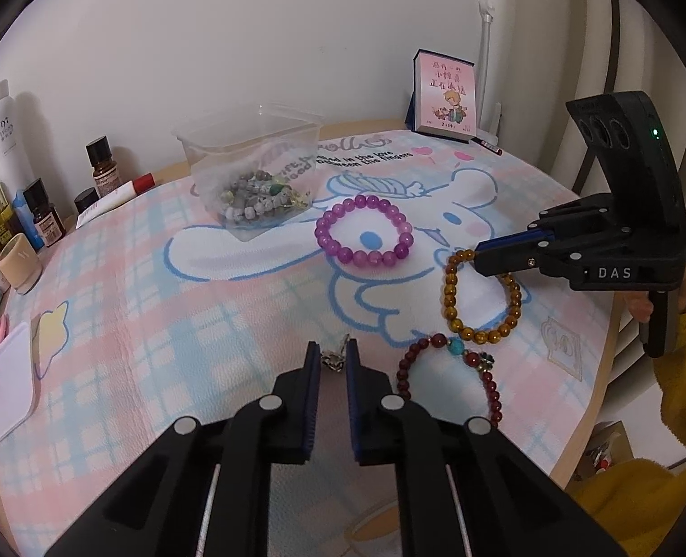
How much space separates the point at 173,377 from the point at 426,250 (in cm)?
17.2

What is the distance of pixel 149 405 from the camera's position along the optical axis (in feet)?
0.329

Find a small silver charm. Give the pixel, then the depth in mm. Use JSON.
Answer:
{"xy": [332, 361], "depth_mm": 129}

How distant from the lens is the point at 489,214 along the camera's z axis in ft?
0.795

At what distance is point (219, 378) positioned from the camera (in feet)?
0.384

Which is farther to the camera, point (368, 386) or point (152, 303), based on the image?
point (152, 303)

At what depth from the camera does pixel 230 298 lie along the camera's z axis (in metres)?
0.152

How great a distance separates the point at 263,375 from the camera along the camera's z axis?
12.1 centimetres

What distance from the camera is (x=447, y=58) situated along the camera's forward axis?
337 mm

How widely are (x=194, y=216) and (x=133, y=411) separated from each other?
6.56 inches

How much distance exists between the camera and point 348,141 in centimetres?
34.7

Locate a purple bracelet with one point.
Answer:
[363, 228]

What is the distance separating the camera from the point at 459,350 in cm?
13.2

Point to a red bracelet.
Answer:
[493,394]

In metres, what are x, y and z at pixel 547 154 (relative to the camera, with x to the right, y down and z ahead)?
(0.516, -0.313, 0.500)

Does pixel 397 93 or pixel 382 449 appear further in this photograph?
pixel 397 93

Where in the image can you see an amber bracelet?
(450, 297)

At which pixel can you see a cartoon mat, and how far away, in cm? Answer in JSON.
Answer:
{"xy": [160, 324], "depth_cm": 13.4}

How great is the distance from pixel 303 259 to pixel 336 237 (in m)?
0.032

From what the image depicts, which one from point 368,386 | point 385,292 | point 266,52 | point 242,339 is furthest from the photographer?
point 266,52

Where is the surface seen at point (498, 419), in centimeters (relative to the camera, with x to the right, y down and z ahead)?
(7.6, 6.8, 10.6)

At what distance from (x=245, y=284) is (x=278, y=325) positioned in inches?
1.50
